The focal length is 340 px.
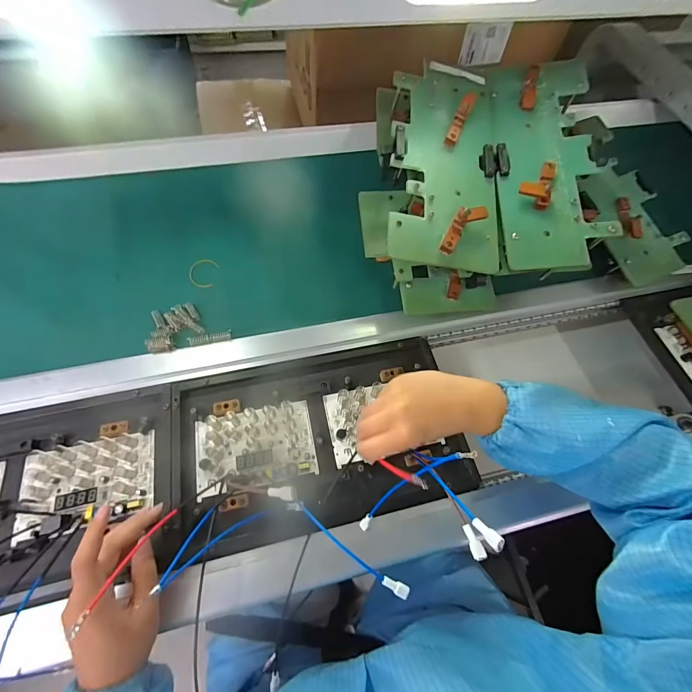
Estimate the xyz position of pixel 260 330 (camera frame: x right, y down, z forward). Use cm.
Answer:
(-13.5, -2.4, 52.9)

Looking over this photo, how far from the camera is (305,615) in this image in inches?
18.84

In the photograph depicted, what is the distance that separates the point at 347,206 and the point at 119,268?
359 mm

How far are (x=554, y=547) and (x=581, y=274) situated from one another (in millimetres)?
870

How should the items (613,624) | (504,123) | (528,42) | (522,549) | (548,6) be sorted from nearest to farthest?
(613,624), (548,6), (504,123), (528,42), (522,549)

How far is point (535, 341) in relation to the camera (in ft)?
2.15

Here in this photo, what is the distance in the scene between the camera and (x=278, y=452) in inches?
15.66

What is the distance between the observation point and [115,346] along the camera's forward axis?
0.45m

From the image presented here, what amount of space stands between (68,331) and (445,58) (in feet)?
2.92

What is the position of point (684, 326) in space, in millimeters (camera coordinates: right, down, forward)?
(483, -28, 479)

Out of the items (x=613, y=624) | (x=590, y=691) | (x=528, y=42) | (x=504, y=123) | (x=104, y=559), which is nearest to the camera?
(x=590, y=691)

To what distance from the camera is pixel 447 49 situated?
0.72 metres

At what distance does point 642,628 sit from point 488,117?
537 millimetres

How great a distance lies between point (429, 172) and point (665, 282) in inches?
17.20

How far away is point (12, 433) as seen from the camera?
0.40m

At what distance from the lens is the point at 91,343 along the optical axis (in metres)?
0.44

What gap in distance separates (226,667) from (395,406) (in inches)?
18.78

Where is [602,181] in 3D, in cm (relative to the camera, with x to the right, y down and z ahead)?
(42.1, -26.9, 55.0)

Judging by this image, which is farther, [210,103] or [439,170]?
[210,103]

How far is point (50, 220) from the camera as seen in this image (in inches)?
19.23

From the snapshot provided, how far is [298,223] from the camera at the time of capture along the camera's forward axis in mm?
548

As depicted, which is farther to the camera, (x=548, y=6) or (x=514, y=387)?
(x=548, y=6)

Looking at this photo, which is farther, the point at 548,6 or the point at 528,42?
the point at 528,42
